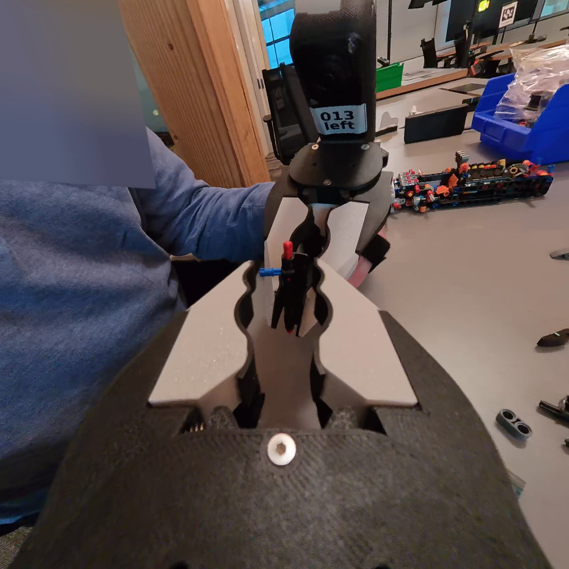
Could you estimate how far pixel (277, 170) is from the camera? Approx. 363.7 cm
10 cm: is pixel (251, 327) farther than that from the camera? True or false? True
Tell me the distance from the viewpoint to pixel (400, 69). Approx. 135.0 cm
Looking at this photo, what's the depth of pixel (568, 523)? Approx. 11.0 cm
Check whether the distance from the camera to pixel (255, 124) exceeds 40 cm. True or false? True
